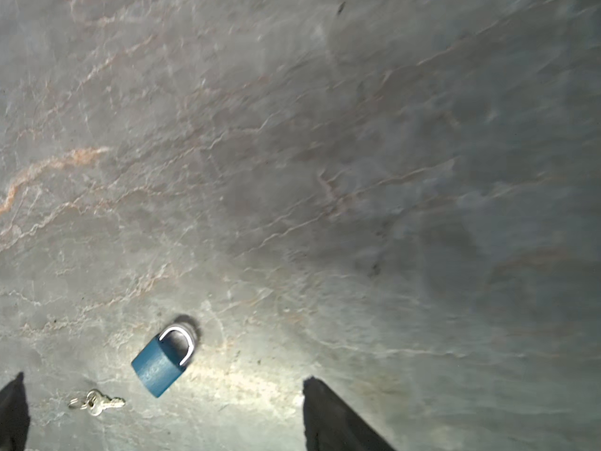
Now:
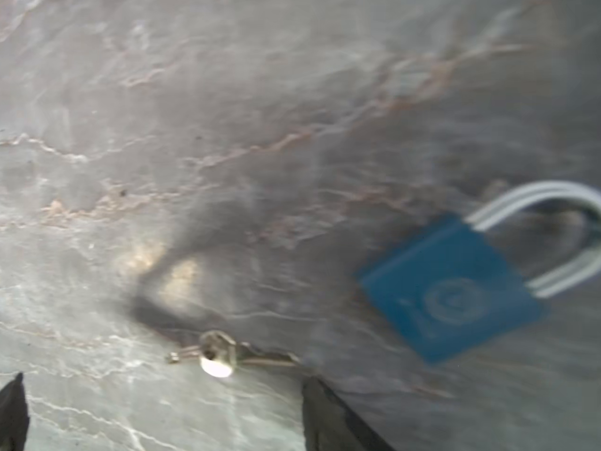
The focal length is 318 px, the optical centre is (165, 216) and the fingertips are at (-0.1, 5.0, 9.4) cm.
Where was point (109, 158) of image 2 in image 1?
[49, 304]
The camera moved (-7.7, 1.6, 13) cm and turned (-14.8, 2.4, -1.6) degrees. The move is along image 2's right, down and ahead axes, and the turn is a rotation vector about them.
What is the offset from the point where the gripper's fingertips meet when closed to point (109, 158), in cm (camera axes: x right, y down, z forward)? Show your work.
Match in image 1: (49, 304)
Lens distortion: small
With the camera's turn undone = (49, 304) rotated by (14.8, -2.4, 1.6) degrees = (37, 217)
Shift in x = 37 - 109 = -72 px
Pixels from centre = 37 - 165 = -128 px
Depth = (focal length × move right - pixels from centre × move ahead) / shift = (318 × (-7.7) - (-128) × 13) / (-72) = (-2448.6 - (-1664)) / (-72) = -784.6 / (-72) = 10.9 cm
Right of the camera = (x - centre x) × depth / focal length = (109 - 165) × 10.9 / 318 = -1.9 cm
Down from the camera = (y - centre y) × depth / focal length = (158 - 216) × 10.9 / 318 = -2.0 cm
From the fingertips = (right, down, depth) - fingertips = (-1.9, -2.0, 10.9) - (-0.1, 5.0, 9.4) = (-1.8, -7.0, 1.5) cm
Between the fingers? no
